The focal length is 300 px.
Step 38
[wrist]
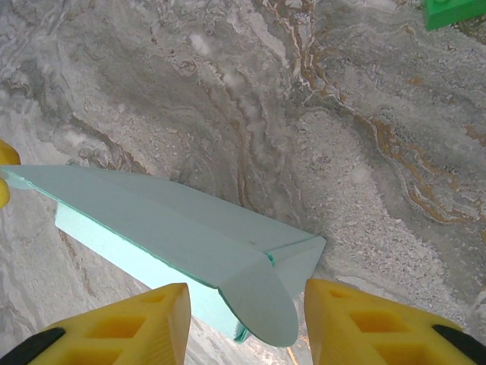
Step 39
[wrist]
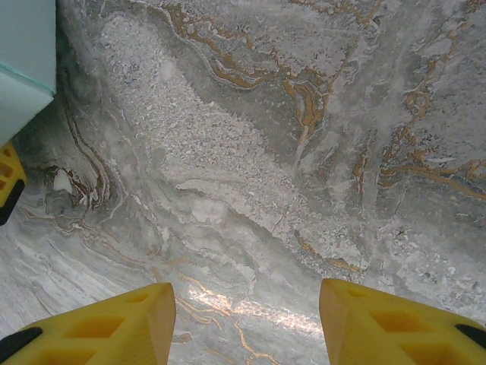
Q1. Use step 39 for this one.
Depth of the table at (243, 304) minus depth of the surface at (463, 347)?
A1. Around 4.8 inches

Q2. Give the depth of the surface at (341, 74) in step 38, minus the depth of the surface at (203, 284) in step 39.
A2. 1.5 inches

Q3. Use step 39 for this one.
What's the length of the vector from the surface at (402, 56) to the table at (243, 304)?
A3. Around 6.2 inches

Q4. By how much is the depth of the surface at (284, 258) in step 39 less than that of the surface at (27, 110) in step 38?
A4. 9.9 inches

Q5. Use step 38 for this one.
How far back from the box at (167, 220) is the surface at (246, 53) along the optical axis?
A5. Around 5.2 inches

